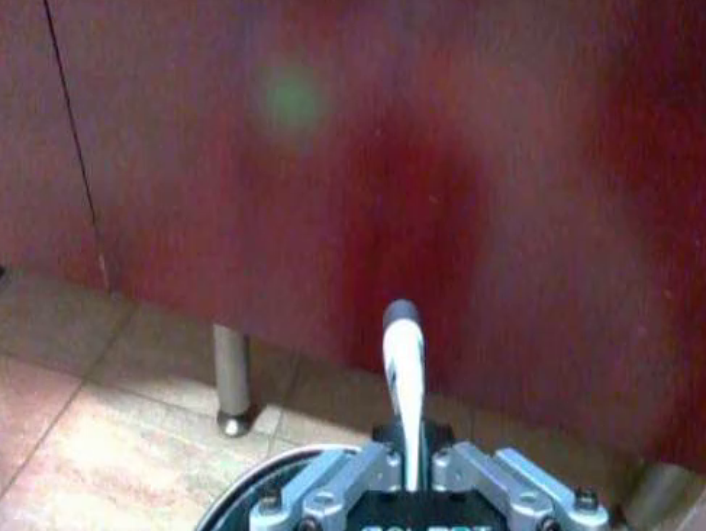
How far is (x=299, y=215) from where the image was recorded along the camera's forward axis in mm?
480

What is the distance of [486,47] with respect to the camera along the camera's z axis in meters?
0.37

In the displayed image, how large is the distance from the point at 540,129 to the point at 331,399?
1.645ft

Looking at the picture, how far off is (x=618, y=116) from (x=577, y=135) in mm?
32

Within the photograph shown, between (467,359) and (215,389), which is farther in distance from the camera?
(215,389)

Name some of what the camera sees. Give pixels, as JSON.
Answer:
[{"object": "thin white-and-grey tube", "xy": [405, 363]}]

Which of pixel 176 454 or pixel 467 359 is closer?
pixel 467 359

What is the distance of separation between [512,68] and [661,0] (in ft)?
0.36

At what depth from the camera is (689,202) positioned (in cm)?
38.4

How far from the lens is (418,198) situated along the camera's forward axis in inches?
17.39

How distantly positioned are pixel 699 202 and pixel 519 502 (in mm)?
373

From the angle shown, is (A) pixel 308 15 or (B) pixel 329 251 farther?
(B) pixel 329 251

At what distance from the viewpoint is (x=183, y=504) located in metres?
0.66

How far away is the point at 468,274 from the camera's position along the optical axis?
46.6cm

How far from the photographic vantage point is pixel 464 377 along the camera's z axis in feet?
1.73

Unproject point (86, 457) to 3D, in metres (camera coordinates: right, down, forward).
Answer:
(-0.378, 0.206, 0.689)

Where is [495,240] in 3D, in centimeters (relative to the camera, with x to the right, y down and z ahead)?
(13.7, -1.8, 44.3)

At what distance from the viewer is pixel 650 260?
1.365 ft
